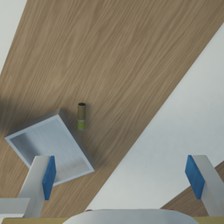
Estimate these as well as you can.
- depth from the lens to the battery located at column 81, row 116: 410 millimeters.
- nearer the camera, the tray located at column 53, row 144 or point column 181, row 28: Point column 181, row 28.
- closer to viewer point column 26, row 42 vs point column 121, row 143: Point column 26, row 42.
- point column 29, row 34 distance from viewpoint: 358 millimeters.
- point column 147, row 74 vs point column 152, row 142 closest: Point column 147, row 74.
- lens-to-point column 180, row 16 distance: 351 millimeters.
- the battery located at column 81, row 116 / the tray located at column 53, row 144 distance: 92 millimeters.
